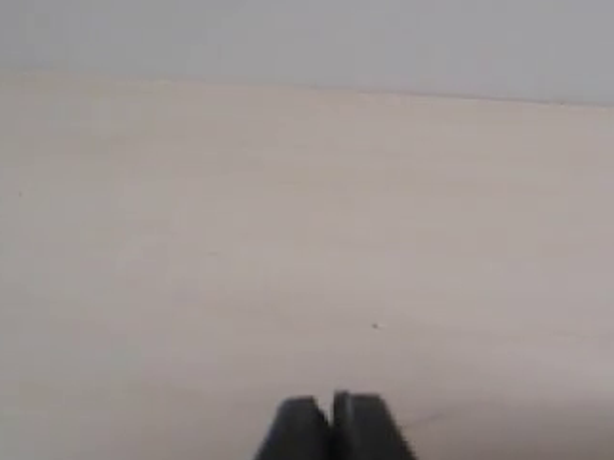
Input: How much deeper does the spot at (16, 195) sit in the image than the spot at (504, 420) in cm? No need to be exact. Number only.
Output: 15
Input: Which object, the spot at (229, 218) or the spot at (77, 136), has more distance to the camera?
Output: spot at (77, 136)
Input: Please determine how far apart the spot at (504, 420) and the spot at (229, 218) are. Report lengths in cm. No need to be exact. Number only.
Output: 20
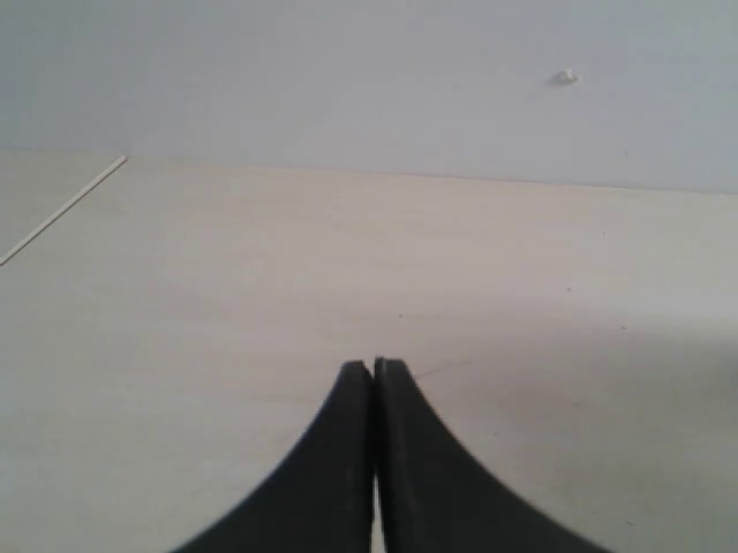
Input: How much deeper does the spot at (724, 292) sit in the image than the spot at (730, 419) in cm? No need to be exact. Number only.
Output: 12
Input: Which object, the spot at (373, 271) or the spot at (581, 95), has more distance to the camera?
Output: spot at (581, 95)
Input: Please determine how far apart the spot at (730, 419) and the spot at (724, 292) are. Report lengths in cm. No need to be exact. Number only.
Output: 16
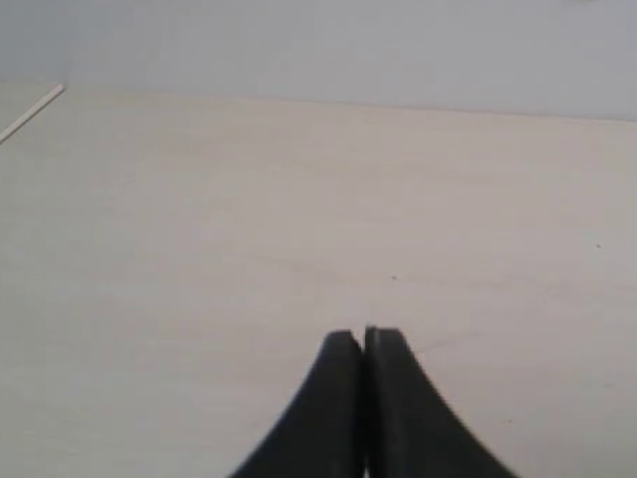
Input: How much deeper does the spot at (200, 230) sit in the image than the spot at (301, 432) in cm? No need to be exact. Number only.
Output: 41
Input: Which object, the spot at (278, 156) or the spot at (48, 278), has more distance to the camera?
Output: spot at (278, 156)
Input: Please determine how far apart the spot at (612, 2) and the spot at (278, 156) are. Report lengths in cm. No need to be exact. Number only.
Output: 33
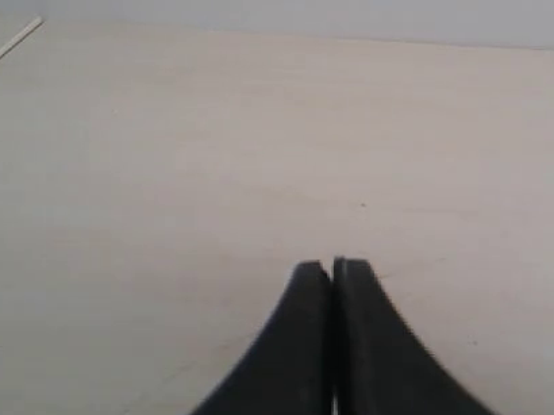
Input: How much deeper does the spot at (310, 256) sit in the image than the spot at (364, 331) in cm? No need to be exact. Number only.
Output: 32
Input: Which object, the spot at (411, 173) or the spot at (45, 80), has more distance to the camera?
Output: spot at (45, 80)
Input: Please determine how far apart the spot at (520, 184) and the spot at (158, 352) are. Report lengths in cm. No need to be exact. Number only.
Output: 27
